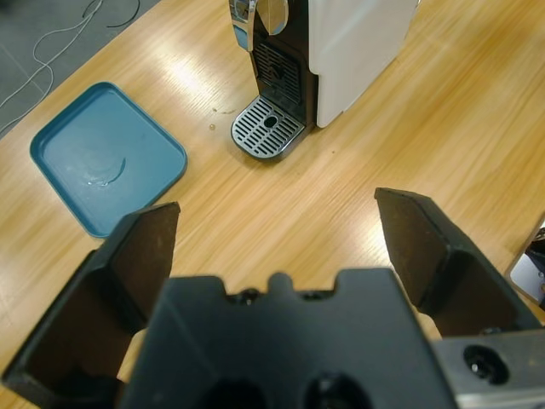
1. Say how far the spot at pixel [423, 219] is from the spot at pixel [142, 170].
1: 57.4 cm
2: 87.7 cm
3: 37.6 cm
3
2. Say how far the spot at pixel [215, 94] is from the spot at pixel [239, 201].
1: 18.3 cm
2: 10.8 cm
1
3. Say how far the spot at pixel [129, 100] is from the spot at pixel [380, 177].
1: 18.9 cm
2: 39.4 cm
2
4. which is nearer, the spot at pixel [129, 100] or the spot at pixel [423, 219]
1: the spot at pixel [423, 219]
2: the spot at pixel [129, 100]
1
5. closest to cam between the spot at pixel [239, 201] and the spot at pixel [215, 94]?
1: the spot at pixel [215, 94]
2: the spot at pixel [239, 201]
2
